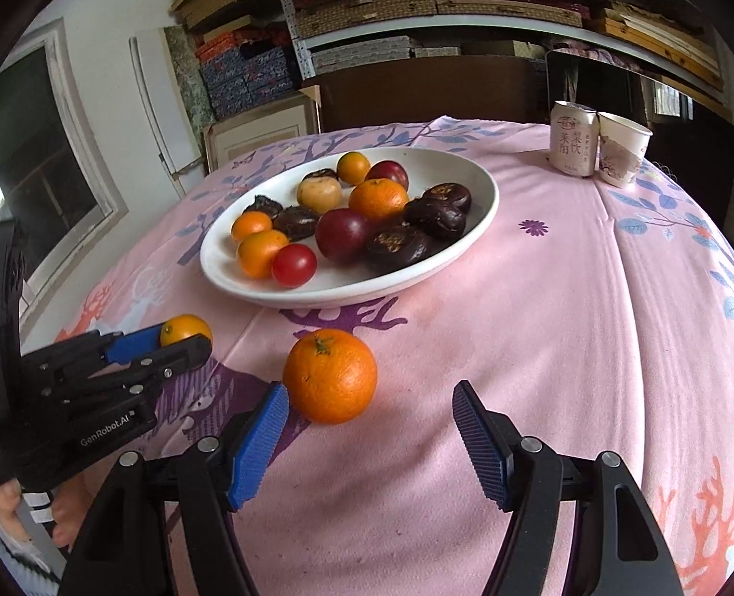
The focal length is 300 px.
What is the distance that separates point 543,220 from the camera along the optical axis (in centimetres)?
21.9

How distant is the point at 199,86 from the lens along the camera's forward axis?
1.07 metres

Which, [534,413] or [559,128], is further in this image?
[559,128]

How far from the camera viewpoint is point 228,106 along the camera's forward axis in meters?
1.17

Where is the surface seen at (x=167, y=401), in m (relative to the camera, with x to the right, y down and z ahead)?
(-0.140, 0.071, 0.165)

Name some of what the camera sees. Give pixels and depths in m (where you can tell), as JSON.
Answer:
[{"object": "bigger orange", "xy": [330, 376], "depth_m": 0.120}, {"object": "drink can", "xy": [573, 138], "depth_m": 0.245}, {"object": "paper cup", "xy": [622, 147]}]

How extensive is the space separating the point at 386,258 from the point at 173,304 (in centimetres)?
20.9

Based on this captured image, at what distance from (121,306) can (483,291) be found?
14.75 inches

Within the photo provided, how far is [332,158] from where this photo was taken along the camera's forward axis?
0.33 m

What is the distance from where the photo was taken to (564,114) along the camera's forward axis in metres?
0.24

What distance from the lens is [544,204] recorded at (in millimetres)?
237

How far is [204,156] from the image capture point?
49.67 inches

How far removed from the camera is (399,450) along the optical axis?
0.12 meters

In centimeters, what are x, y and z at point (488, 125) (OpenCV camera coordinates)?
(21.1, -30.7, 42.9)

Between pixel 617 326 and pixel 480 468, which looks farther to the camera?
pixel 617 326

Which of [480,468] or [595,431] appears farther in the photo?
[595,431]

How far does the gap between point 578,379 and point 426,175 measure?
0.788ft

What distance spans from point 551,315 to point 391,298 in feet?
0.33
